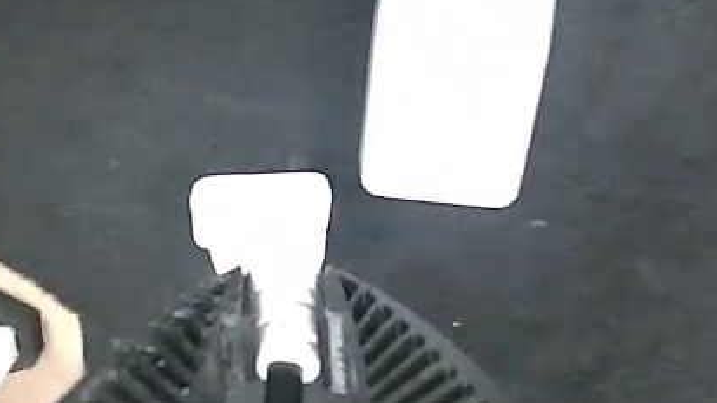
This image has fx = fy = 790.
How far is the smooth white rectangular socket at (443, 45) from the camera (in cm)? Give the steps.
Physical size ≈ 3.1 cm
Endpoints: (374, 36), (548, 59)
Size in the image = sqrt((548 - 374)^2 + (59 - 36)^2) = 176 px
Depth = focal length * physical size / size in the image = 790 * 3.1 / 176 = 13.9 cm
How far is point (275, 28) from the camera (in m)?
0.156
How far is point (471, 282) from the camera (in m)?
0.183
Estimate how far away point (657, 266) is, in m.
0.180
